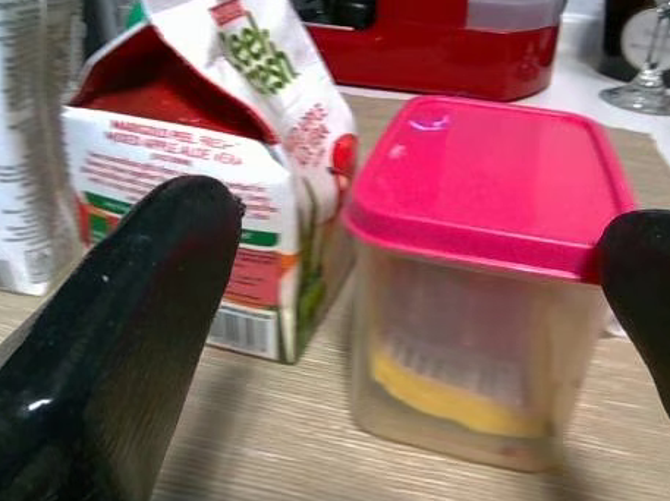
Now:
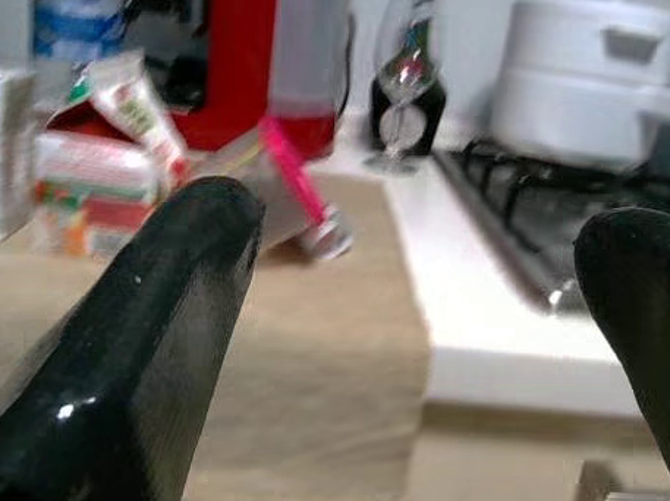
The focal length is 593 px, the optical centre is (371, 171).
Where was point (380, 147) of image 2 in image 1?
[624, 69]
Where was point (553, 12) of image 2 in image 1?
out of view
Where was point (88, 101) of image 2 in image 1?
[152, 30]
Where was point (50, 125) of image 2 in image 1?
[86, 88]
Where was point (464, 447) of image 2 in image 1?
out of view
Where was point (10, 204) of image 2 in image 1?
[59, 224]
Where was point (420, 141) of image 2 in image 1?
out of view
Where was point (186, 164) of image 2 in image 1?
[357, 148]
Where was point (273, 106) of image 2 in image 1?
[475, 16]
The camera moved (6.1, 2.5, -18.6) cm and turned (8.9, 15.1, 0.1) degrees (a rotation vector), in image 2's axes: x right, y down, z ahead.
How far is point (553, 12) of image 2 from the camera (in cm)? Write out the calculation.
Match in image 1: out of view, so can't triangulate
Estimated depth ≈ 60.5 cm
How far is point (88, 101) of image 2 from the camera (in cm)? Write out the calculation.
Match in image 1: (152, 30)
Lens distortion: small
Corrected for the turn = (152, 30) rotated by (-8.9, -15.1, -0.1) degrees = (-41, 112)
Parallax in x = -41 − 88 = -129 px
Pixels from centre = -41 − 371 = -412 px
Depth = (focal length × move right − pixels from centre × move ahead) ÷ parallax = (593 × 6.1 − (-412) × (-18.6)) ÷ (-129) = (3617.3 − 7663.2) ÷ (-129) = -4045.9 ÷ (-129) = 31.4 cm
